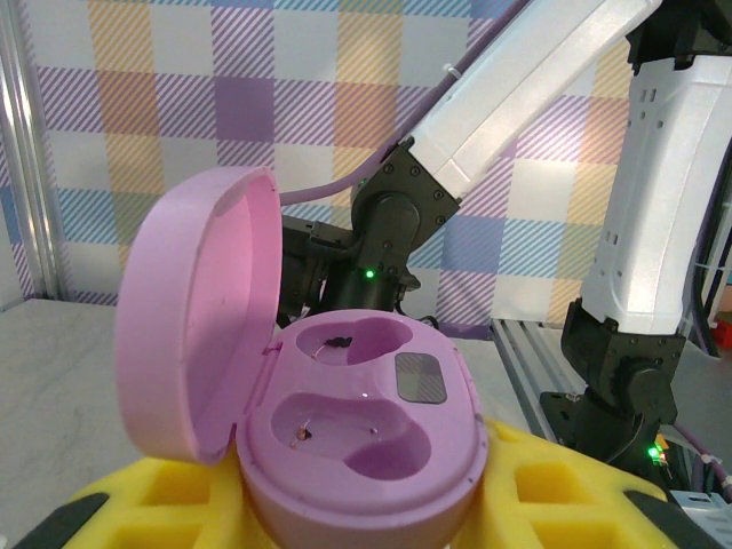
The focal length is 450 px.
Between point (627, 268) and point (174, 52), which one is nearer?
point (627, 268)

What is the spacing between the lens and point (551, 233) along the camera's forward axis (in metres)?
0.67

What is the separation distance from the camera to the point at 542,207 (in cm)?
66.1

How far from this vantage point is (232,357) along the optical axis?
0.09 m

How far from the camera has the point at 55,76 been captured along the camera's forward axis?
654 mm

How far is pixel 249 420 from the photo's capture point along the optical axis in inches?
2.71

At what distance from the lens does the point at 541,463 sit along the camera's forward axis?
0.07m

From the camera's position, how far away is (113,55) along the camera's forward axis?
2.098 feet

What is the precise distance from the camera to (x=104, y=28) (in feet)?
2.06

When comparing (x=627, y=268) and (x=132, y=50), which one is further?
(x=132, y=50)

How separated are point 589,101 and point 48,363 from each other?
0.77 metres

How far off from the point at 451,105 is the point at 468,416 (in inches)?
10.02

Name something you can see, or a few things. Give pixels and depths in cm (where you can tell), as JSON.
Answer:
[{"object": "lid", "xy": [197, 311]}, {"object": "open lilac charging case", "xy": [364, 426], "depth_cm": 7.3}]

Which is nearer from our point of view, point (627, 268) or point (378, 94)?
point (627, 268)

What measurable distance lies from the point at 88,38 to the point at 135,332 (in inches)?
30.32

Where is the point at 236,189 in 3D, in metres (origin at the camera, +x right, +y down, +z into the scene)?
(-0.018, -0.013, 0.067)

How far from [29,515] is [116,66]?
1.916ft

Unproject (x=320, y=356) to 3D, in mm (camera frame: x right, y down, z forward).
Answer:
(-8, 16, 92)
